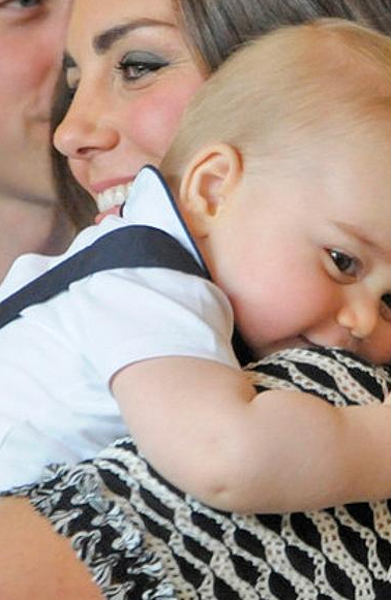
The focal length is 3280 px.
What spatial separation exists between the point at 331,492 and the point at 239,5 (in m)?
0.80

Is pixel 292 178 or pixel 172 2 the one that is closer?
pixel 292 178

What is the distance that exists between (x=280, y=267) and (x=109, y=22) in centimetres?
61

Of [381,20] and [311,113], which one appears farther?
[381,20]

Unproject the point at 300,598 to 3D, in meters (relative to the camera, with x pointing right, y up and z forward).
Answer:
(0.07, -0.20, 2.22)

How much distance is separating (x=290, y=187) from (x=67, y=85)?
1030mm

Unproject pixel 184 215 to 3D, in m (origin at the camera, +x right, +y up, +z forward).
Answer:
(-0.01, 0.06, 2.49)

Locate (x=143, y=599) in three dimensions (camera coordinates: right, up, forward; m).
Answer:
(-0.03, -0.19, 2.10)

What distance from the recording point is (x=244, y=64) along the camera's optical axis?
2599 mm

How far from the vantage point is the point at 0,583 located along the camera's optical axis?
2.07 m

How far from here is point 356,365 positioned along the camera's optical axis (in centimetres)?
243

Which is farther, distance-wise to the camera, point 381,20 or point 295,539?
point 381,20

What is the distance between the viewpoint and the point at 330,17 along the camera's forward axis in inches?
112

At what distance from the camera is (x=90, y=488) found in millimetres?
2155

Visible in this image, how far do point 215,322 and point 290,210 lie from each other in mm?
191

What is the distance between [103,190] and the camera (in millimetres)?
2964

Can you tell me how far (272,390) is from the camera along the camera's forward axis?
218 centimetres

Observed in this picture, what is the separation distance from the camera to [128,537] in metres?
2.11

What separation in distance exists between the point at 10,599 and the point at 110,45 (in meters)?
1.01

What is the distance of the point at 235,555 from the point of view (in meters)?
2.17
